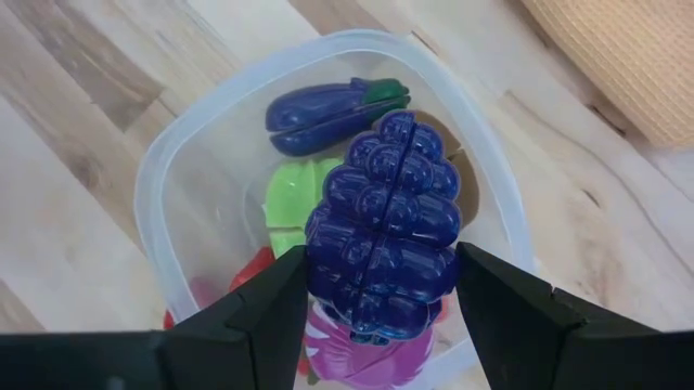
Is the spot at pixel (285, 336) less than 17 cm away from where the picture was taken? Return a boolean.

true

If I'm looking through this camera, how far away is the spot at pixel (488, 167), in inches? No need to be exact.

It's 7 in away.

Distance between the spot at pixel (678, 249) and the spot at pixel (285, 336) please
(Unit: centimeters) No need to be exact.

approx 23 cm

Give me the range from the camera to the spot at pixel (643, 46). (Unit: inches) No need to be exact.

7 in or so.

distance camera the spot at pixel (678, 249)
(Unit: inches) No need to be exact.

Close to 8 in.

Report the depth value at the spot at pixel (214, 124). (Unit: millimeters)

The spot at pixel (214, 124) sits about 217 mm away.

